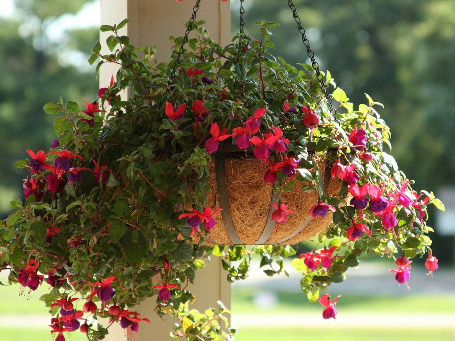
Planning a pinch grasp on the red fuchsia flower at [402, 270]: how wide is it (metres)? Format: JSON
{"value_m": 0.04}
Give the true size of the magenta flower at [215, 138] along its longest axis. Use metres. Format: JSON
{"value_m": 0.05}
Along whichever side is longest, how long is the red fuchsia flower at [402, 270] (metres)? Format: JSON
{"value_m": 0.06}
